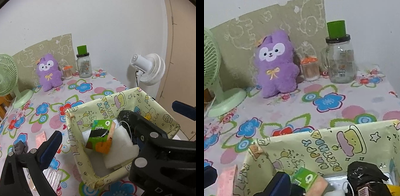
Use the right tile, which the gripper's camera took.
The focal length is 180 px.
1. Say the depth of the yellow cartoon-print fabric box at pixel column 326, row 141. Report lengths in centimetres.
22.4 centimetres
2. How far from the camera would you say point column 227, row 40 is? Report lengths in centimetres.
67.4 centimetres
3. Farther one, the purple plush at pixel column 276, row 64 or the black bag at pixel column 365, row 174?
the purple plush
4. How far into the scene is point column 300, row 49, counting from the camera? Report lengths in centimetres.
66.9 centimetres
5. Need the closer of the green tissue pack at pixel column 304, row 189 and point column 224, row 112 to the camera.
the green tissue pack at pixel column 304, row 189
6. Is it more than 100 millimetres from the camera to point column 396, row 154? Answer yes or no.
yes
